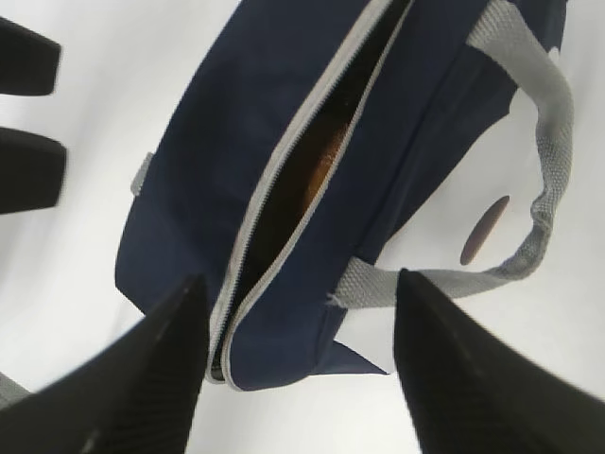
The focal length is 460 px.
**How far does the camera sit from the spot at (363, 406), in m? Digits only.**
0.372

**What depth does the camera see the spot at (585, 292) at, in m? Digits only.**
0.327

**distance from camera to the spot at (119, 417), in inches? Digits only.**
2.6

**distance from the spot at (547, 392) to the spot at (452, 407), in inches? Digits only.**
0.7

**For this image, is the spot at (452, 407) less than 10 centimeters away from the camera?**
Yep

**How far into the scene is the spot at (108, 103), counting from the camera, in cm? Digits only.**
50.4

